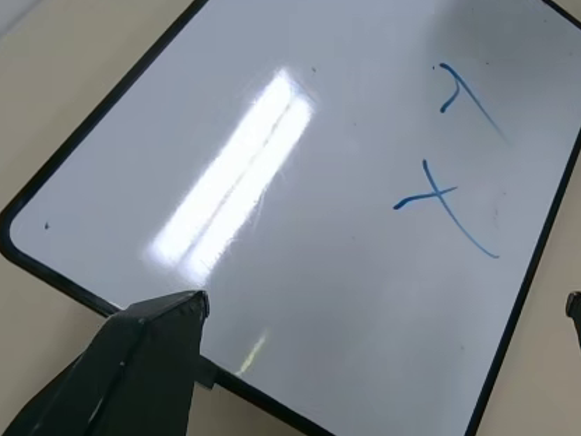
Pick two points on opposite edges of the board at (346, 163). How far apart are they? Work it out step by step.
Physical size ≈ 18.7 cm
Endpoints: (152, 49), (532, 273)
Size in the image = √((532 − 152)² + (273 − 49)²) = 441 px
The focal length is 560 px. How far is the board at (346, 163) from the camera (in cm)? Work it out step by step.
Distance from the camera = focal length × physical size ÷ size in the image = 560 × 18.7 ÷ 441 = 23.7 cm
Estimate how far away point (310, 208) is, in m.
0.22
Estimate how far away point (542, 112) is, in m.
0.28
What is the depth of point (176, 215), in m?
0.20
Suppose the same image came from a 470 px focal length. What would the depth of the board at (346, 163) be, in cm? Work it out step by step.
Distance from the camera = focal length × physical size ÷ size in the image = 470 × 18.7 ÷ 441 = 19.9 cm
